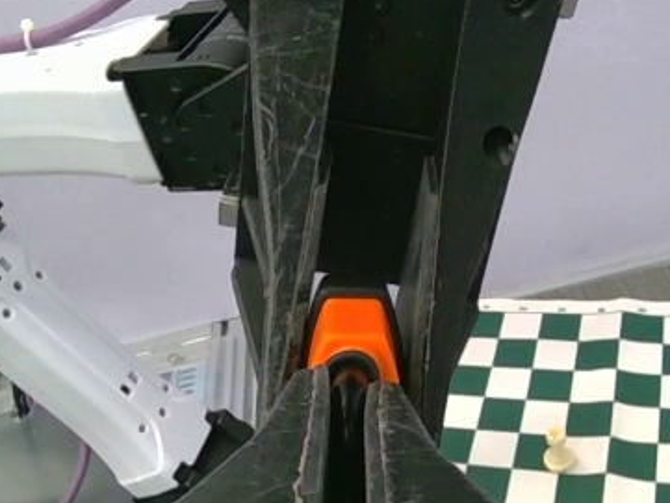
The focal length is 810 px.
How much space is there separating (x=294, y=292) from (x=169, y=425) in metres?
0.366

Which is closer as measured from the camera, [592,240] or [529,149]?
[529,149]

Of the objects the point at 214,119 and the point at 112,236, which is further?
the point at 112,236

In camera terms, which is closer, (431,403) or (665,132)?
(431,403)

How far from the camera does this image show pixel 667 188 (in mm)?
817

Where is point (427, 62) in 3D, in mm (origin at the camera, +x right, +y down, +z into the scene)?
(23, -47, 201)

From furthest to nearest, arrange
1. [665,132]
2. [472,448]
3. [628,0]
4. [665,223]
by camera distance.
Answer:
1. [665,223]
2. [665,132]
3. [628,0]
4. [472,448]

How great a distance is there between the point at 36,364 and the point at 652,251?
2.118ft

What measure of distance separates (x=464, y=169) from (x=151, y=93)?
18.6cm

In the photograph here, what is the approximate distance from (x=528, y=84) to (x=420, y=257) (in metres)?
0.047

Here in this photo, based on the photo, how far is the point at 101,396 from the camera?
19.33 inches

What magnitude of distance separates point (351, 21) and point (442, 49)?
0.076 feet

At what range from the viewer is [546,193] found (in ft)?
2.667

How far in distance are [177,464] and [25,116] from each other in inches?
9.87

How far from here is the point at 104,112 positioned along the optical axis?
1.133ft

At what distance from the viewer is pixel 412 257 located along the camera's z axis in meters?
0.200

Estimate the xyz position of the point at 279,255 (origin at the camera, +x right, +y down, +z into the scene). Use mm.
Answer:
(-12, 1, 180)

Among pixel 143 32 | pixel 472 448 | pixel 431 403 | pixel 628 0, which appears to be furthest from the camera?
pixel 628 0

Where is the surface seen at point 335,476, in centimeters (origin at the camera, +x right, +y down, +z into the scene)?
(0.0, 3.3, 11.8)

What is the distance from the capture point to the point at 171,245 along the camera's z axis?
824 mm

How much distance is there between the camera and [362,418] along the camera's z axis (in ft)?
0.398

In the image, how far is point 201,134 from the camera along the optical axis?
33.6 centimetres

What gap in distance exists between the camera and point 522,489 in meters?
0.616
